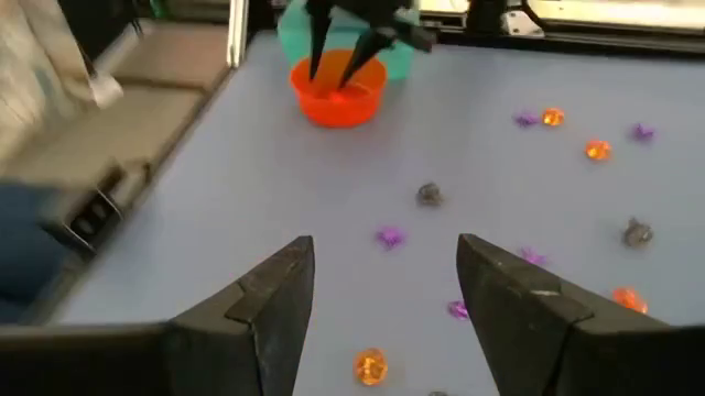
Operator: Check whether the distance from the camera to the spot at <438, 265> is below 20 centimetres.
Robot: no
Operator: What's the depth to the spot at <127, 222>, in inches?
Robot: 14.1 inches
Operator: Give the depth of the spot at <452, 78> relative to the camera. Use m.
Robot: 0.499 metres
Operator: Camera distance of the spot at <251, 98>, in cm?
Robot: 48.8 centimetres
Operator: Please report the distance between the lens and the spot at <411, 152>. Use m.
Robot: 0.408 metres
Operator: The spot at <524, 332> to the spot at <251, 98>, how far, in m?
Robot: 0.477 metres
